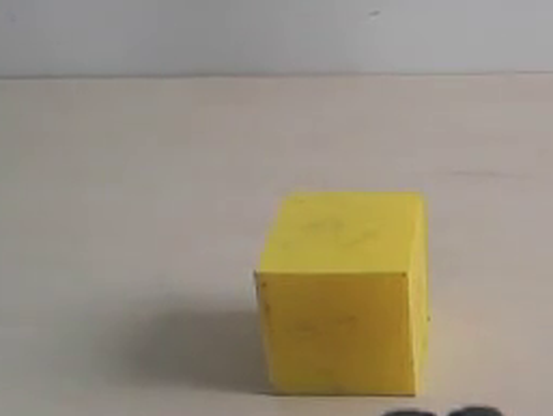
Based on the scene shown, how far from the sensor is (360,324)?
15.20 inches

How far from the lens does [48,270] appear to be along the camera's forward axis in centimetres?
51.6

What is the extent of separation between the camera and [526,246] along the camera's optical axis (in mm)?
476

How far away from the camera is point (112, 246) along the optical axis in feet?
1.731

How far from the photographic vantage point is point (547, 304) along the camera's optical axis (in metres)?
0.433

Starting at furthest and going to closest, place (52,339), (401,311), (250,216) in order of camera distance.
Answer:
(250,216), (52,339), (401,311)

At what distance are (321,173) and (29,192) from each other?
6.09 inches

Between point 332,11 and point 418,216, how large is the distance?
0.294 meters

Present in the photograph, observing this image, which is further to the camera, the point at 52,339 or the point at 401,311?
the point at 52,339

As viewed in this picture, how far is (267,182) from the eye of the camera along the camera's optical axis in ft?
1.868

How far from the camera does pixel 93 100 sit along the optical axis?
2.268 feet

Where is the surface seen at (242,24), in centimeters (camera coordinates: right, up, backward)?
(-2.2, 11.7, -68.7)

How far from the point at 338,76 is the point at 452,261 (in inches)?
9.59

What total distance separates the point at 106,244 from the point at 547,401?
0.240 metres

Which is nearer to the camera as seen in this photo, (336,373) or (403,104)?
(336,373)

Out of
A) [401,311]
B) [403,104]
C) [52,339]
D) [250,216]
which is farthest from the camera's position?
[403,104]

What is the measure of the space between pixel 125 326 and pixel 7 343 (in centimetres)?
4.8

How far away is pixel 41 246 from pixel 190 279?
0.086 m

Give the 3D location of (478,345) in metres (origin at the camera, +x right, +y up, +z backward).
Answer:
(0.080, -0.055, -0.417)

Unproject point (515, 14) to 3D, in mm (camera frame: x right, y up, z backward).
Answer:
(146, 119, -638)

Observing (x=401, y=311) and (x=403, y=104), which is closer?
(x=401, y=311)

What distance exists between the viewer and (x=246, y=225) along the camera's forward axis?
20.96 inches

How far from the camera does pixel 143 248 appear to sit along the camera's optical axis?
1.714ft
